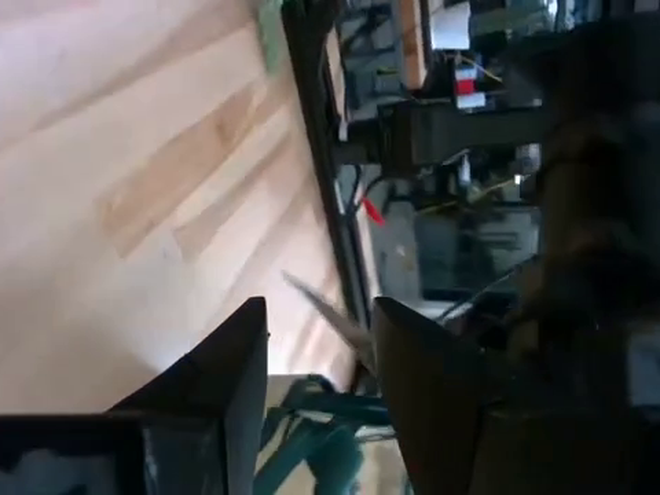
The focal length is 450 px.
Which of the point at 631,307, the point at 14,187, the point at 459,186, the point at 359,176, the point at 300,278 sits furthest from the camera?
the point at 459,186

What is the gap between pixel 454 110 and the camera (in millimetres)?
494

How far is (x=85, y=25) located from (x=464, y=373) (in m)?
0.263

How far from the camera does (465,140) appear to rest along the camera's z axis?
0.496 m

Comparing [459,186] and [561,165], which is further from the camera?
[459,186]

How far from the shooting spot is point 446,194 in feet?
14.741

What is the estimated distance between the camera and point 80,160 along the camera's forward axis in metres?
0.230

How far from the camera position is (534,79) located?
0.740ft

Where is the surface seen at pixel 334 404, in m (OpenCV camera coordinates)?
(0.002, 0.100, 0.287)

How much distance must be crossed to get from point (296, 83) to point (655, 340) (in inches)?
17.48

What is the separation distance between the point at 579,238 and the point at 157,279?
0.786 feet

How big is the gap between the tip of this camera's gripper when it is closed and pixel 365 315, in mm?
621

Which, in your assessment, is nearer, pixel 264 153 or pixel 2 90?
pixel 2 90

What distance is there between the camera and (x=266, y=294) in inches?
17.38

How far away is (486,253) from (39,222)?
5095mm

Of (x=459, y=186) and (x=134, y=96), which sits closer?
(x=134, y=96)

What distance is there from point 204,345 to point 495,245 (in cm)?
514.8

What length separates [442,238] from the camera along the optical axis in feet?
16.433

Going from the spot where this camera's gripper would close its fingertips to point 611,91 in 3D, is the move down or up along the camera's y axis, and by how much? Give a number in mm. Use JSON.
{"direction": "up", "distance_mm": 78}

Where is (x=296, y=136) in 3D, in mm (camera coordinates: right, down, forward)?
(-39, -125, 506)

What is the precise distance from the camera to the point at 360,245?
0.698 m

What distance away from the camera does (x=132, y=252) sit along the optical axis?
269 millimetres

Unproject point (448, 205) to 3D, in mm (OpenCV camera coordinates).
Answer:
(1164, -417, 4572)

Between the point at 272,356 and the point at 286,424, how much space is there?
189mm

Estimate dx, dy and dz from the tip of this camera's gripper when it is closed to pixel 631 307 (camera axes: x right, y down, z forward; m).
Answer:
(0.096, 0.001, 0.042)

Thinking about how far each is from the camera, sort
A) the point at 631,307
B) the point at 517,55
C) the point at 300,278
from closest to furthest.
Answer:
the point at 631,307 → the point at 517,55 → the point at 300,278

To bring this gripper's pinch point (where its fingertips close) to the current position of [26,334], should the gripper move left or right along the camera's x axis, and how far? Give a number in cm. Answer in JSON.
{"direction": "left", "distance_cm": 14.6}
